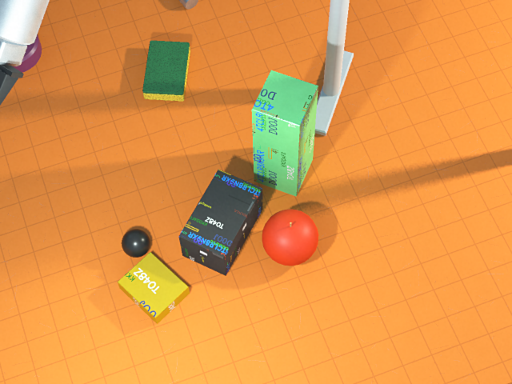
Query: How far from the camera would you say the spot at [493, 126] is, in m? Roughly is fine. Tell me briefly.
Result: 1.6 metres.
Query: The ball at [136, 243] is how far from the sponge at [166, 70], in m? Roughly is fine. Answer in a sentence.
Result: It comes to 0.3 metres.
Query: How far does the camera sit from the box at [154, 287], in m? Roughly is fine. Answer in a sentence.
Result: I'd estimate 1.4 metres.
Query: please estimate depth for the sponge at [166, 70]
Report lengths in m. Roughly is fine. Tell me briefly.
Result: 1.6 metres.
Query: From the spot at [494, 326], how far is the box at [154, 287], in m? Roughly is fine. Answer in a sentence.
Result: They're about 0.5 metres apart.
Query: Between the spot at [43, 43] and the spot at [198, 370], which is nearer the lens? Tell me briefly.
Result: Going with the spot at [198, 370].
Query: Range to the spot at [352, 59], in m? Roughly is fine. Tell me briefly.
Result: Approximately 1.6 metres.
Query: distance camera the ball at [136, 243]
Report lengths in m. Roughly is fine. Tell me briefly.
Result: Looks like 1.5 metres.
